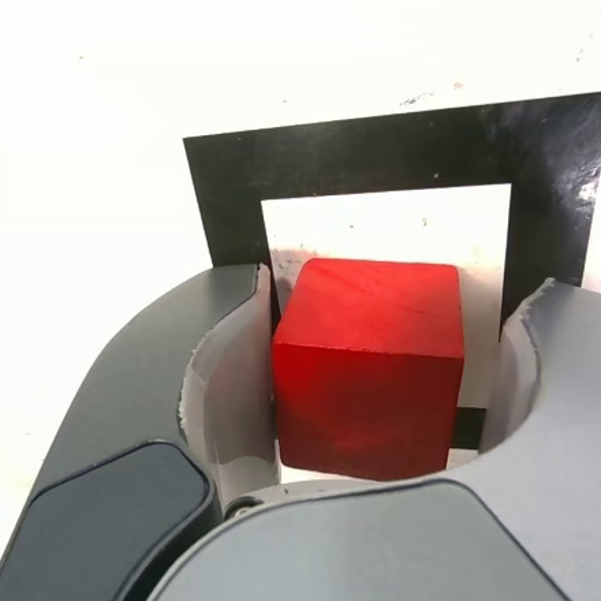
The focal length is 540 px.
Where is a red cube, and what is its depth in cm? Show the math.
Position in the image: (368, 368)
Edge pixels: (272, 351), (461, 379)
Apparent span = √((461 - 272)² + (379 - 351)²) = 191 px
Physical span ≈ 3.9 cm
Depth = focal length × physical span / apparent span = 540 × 3.9 / 191 = 11.0 cm
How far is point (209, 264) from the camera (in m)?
0.157
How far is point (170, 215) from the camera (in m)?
0.151
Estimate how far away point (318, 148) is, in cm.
13.0
